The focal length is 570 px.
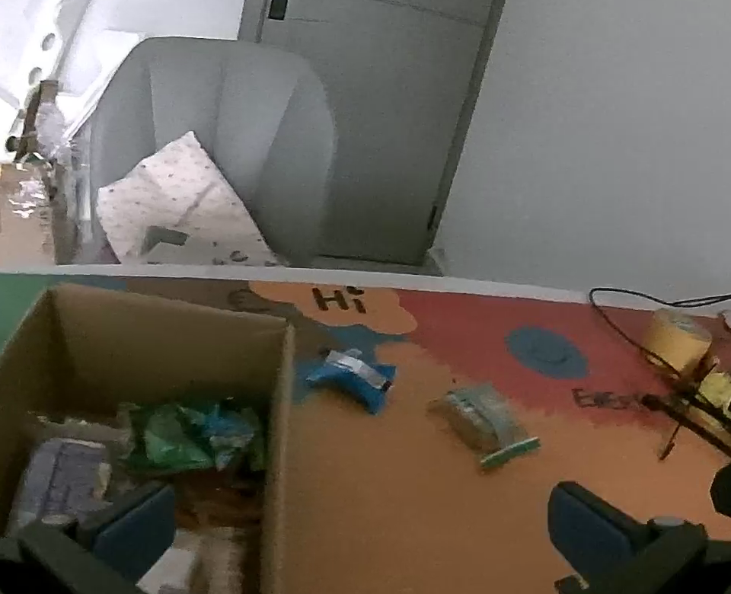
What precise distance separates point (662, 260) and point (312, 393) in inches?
39.06

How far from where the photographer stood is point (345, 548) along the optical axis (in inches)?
12.47

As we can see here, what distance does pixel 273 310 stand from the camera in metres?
0.526

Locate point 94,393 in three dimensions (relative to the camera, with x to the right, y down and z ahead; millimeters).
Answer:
(-177, 60, 337)

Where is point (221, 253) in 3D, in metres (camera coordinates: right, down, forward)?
(-0.256, -0.079, 0.987)

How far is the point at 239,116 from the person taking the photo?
1.061 metres

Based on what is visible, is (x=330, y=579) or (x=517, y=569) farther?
(x=517, y=569)

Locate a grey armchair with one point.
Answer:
(225, 140)

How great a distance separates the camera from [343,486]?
0.361 meters

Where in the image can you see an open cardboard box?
(285, 452)

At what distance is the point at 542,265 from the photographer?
1.585 meters

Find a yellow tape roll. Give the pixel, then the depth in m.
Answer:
[678, 336], 0.580 m

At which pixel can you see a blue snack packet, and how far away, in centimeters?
(350, 371), 42.9 centimeters

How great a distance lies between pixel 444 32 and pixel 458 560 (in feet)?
6.279

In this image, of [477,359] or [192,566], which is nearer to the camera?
[192,566]

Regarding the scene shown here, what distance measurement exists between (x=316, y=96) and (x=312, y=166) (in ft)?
0.460

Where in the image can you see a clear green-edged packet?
(484,422)

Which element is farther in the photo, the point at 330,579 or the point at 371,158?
the point at 371,158

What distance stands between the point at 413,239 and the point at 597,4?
1212mm

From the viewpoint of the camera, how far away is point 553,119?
5.104ft

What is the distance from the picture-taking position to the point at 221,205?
1042 mm

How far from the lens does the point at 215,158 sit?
3.539 ft
